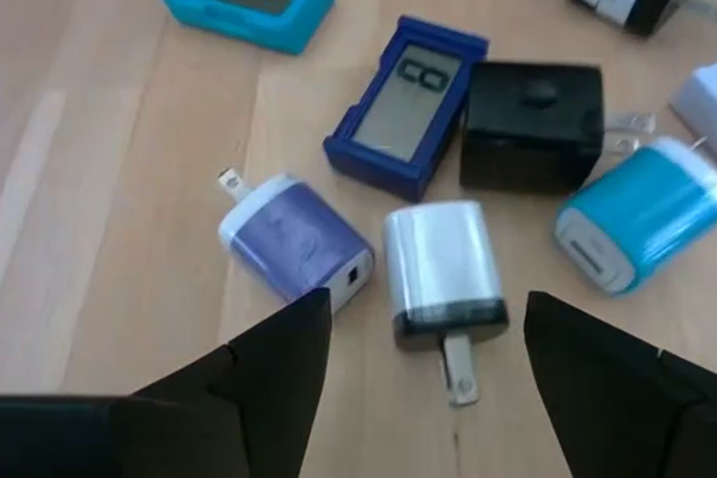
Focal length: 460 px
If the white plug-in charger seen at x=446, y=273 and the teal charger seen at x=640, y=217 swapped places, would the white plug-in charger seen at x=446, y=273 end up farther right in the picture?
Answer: yes
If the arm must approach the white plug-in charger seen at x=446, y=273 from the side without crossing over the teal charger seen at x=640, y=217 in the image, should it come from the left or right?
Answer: left
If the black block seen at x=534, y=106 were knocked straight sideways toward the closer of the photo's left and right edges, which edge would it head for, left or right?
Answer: right
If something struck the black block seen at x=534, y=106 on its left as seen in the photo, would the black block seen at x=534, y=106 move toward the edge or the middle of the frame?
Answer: the edge
